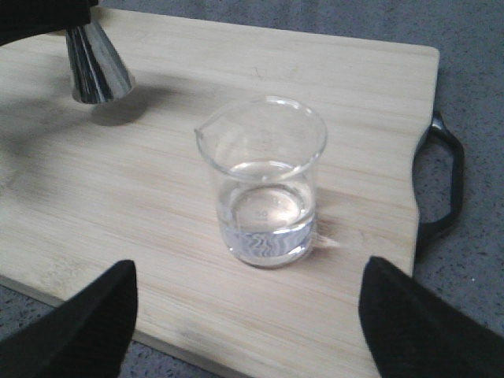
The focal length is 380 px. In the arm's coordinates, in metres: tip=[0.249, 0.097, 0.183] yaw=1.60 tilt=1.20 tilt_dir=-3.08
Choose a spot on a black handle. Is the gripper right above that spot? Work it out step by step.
Black handle: at (429, 230)
Going straight down, the gripper lands at: (269, 353)
Offset right in the image ~ 0.081 m
Offset up in the image ~ 0.057 m
Image right, in the arm's axes = (cos(yaw), sin(yaw)) = (cos(1.60), sin(1.60)) = (-0.029, 1.000)
Image up, in the arm's axes = (-sin(yaw), cos(yaw)) = (-1.000, -0.029)
Move = offset right * image right + offset up * image up = 0.081 * (-0.029, 1.000) + 0.057 * (-1.000, -0.029) = (-0.059, 0.079) m
New position = tip + move = (0.249, 0.097) + (-0.059, 0.079) = (0.190, 0.176) m
Length of the move = sqrt((-0.059)**2 + 0.079**2) = 0.099 m
Lined up (within 0.02 m)? 0.099 >= 0.02, so no
